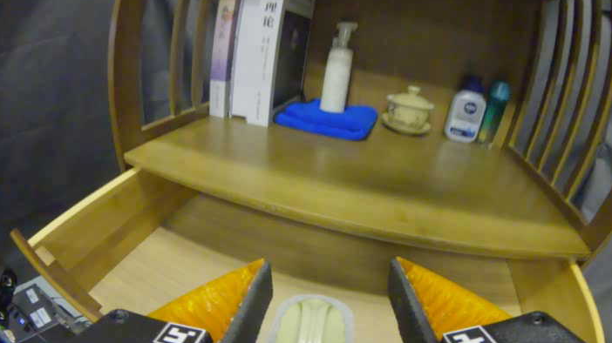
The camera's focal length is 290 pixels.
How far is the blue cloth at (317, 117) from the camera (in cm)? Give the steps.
True span ≈ 14.2 cm
Opposite edges: (281, 112), (373, 125)
Span in the image = √((373 - 281)² + (125 - 112)²) = 93 px
Distance from the camera = focal length · true span / span in the image = 290 · 14.2 / 93 = 44.3 cm
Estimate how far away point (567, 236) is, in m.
0.225
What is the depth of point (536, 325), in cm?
6.0
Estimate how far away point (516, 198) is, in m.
0.298
